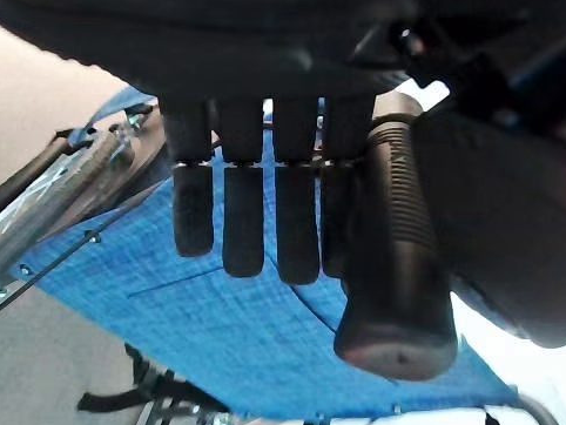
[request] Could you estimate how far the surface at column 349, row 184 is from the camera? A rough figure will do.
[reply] ~10 centimeters
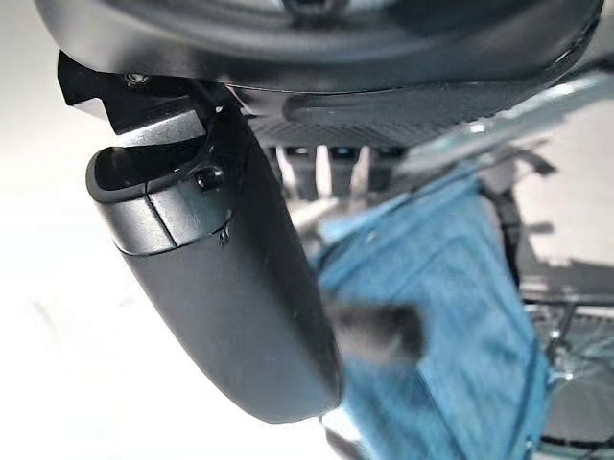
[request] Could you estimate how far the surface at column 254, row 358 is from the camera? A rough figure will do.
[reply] ~8 centimeters
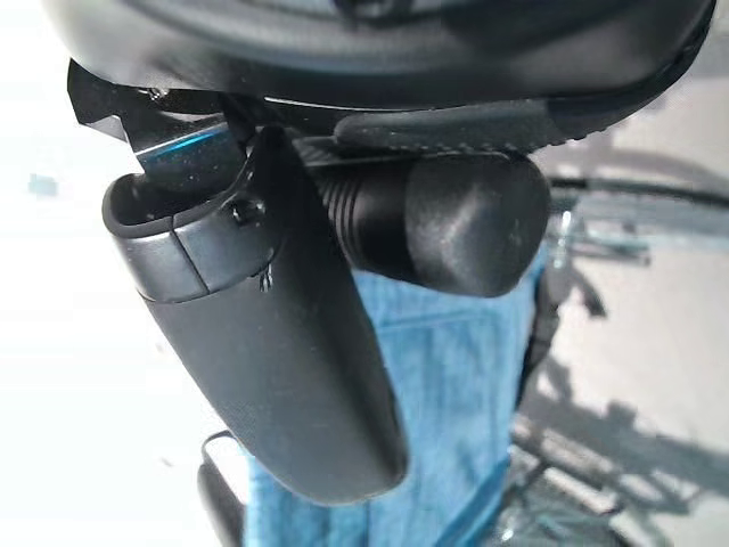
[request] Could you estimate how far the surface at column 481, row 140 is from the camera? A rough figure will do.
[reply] ~7 centimeters
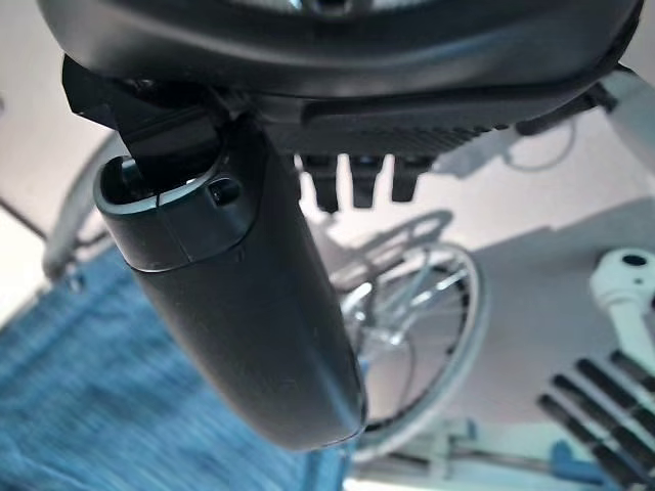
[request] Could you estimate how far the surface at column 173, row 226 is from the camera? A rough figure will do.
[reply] ~6 centimeters
